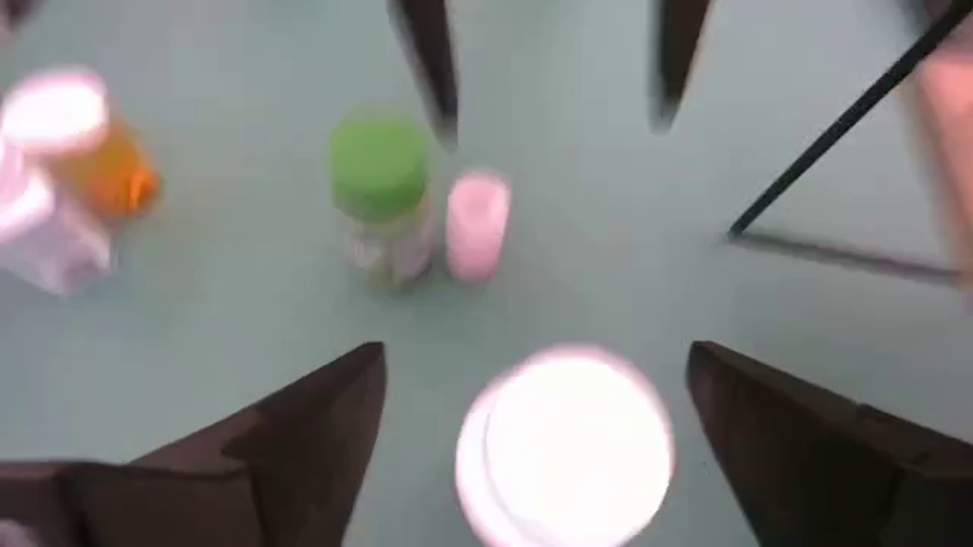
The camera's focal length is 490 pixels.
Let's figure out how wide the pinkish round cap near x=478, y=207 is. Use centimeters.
roughly 3cm
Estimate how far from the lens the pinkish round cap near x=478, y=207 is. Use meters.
roughly 0.25m
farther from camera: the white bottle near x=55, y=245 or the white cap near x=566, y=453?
the white bottle
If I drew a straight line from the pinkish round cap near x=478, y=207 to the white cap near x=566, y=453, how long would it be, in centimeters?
roughly 15cm
